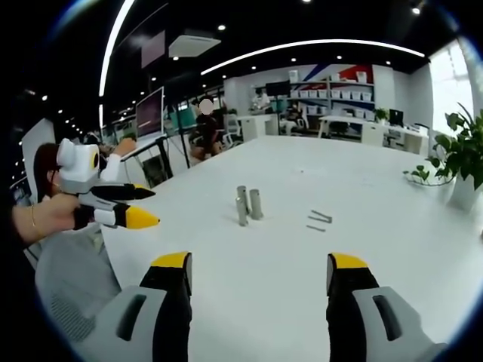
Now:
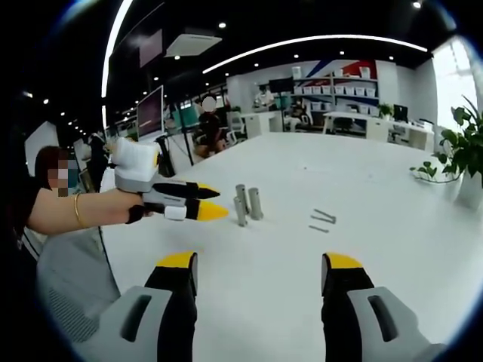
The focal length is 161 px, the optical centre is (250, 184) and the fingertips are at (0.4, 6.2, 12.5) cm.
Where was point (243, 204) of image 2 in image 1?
[244, 205]
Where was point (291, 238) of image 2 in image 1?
[290, 237]
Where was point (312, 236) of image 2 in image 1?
[310, 235]
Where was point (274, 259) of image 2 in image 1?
[274, 256]
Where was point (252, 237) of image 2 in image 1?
[252, 236]
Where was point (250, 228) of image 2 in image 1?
[250, 228]
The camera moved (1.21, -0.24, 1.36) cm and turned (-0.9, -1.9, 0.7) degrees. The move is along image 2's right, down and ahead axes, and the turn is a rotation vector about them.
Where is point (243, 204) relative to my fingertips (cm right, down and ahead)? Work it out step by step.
Match in image 1: (244, 205)
Lens distortion: small
Without the rotation = (244, 205) rotated by (0.9, 1.9, -0.7) degrees = (250, 202)
Shift in x = 250 − 243 = 7 px, too small to triangulate
Depth ≈ 33.6 cm
Right of the camera ≈ -1.6 cm
Down from the camera ≈ 4.3 cm
From the fingertips = (right, down, depth) − fingertips = (-1.6, 4.3, 33.6) − (0.4, 6.2, 12.5) = (-2.0, -1.9, 21.1) cm
Would closing now pinch that exact spot? no
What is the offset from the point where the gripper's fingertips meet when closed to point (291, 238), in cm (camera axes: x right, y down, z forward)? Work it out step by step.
Match in image 1: (290, 237)
Lens distortion: small
Without the rotation = (290, 237) rotated by (0.9, 1.9, -0.7) degrees = (296, 234)
Shift in x = 296 − 291 = 5 px, too small to triangulate
Depth ≈ 26.4 cm
Right of the camera ≈ 7.1 cm
Down from the camera ≈ 9.5 cm
From the fingertips = (right, down, depth) − fingertips = (7.1, 9.5, 26.4) − (0.4, 6.2, 12.5) = (6.7, 3.3, 13.9) cm
Would closing now pinch that exact spot? no
